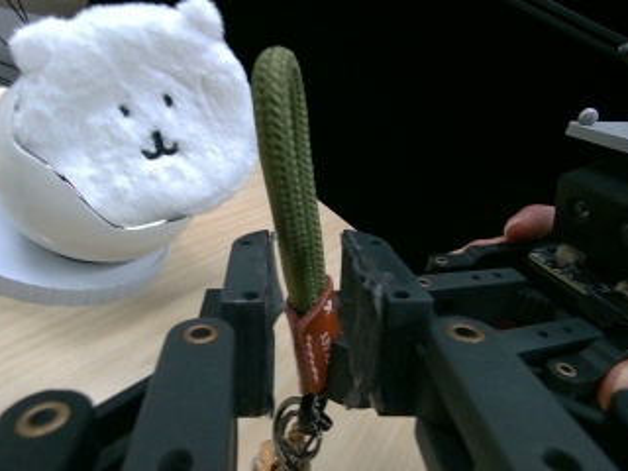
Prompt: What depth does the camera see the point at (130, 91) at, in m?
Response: 0.238m

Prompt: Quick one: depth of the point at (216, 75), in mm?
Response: 260mm

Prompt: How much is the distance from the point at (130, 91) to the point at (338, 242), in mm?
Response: 312mm

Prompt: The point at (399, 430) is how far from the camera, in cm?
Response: 32.2cm

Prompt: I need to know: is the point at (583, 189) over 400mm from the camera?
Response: No

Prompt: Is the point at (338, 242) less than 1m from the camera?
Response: Yes

